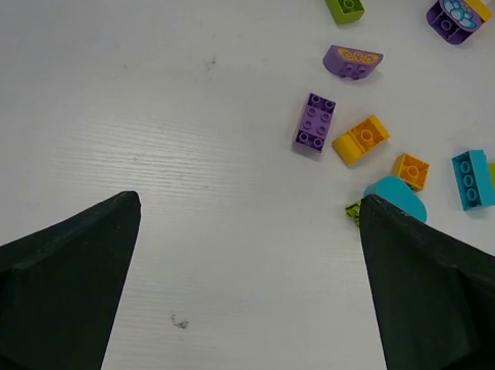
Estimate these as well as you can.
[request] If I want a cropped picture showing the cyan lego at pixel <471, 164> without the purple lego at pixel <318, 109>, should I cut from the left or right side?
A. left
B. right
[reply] A. left
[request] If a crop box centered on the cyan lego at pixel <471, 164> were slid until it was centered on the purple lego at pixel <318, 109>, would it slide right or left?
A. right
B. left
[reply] B. left
